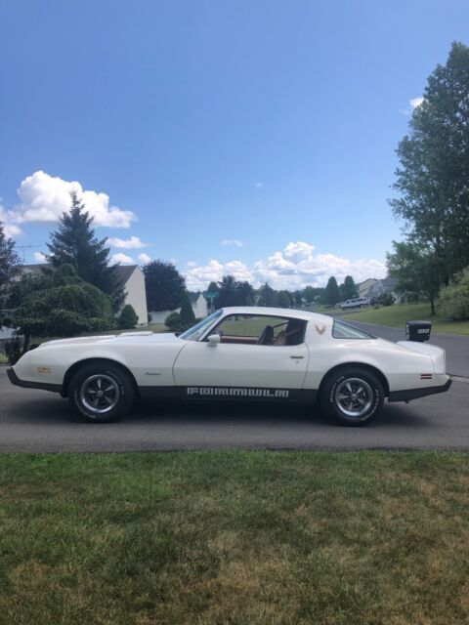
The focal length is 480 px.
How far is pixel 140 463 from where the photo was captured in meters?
4.04

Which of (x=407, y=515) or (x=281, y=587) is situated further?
(x=407, y=515)

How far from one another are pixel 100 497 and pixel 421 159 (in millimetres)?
41592

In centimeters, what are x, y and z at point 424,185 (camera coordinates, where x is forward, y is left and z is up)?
(3822, -1528, 1025)

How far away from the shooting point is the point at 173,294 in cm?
7256

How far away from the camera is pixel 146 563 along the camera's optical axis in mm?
2459

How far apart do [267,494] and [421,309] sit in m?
48.2

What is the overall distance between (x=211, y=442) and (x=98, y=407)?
1554mm

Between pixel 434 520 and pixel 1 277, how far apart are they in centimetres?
2382

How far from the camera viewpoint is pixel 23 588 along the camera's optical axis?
7.32 feet

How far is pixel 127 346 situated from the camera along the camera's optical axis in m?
5.66

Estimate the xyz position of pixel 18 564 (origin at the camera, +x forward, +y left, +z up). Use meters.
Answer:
(2.42, 1.10, -1.29)

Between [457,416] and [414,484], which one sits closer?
[414,484]

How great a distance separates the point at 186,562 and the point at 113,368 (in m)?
3.36

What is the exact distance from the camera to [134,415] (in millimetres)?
5992

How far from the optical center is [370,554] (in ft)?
8.61

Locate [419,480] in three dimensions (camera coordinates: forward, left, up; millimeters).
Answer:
(3738, -1456, -1325)

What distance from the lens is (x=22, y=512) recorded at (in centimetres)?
300

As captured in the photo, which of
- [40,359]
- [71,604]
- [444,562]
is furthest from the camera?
[40,359]

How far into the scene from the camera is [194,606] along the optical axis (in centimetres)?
215

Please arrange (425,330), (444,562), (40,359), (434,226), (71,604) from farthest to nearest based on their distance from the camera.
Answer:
(434,226)
(425,330)
(40,359)
(444,562)
(71,604)

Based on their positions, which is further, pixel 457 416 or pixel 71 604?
pixel 457 416

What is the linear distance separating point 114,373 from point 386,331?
2567 centimetres
